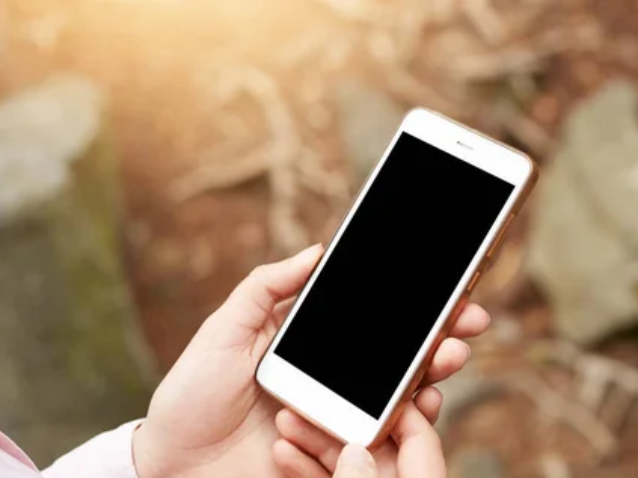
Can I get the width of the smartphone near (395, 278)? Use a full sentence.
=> To fit around the smartphone near (395, 278), the fingers should spread 6.1 cm.
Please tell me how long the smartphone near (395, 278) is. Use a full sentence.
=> The true length of the smartphone near (395, 278), not its pixel size, is 14.2 cm.
